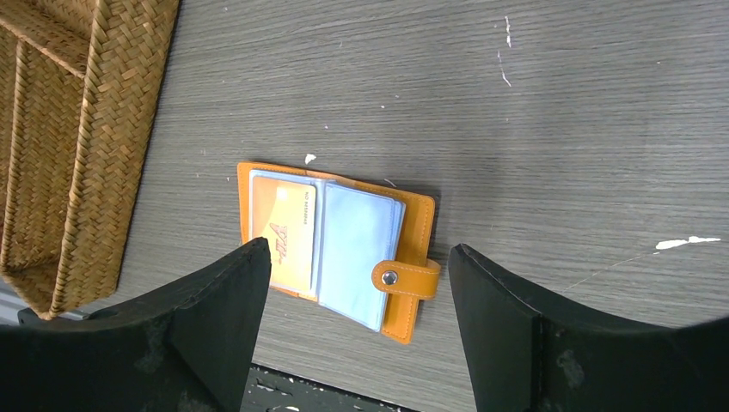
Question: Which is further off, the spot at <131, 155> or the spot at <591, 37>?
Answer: Looks like the spot at <131, 155>.

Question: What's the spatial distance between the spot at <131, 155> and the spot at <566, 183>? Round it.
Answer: It comes to 35 centimetres.

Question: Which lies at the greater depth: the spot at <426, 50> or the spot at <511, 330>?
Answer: The spot at <426, 50>, by depth.

